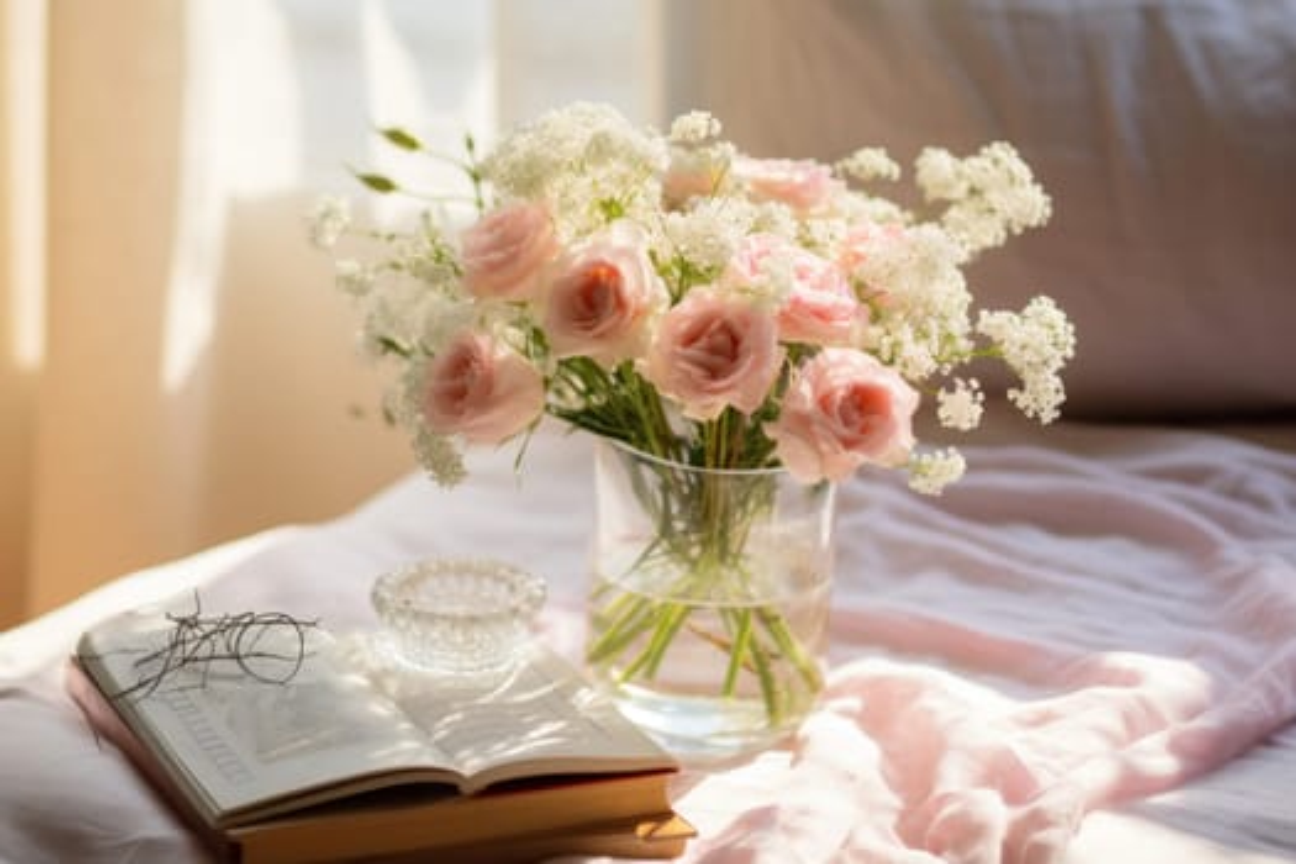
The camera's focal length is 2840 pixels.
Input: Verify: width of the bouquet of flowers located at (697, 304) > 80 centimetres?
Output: No
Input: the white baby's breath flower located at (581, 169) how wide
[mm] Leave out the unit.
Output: 88
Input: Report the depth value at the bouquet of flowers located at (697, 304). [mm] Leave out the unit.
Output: 1413
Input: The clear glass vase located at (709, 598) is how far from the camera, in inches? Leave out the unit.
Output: 60.3
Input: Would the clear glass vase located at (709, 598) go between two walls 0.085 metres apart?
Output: No
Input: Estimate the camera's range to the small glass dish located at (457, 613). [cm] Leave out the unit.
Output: 150.6
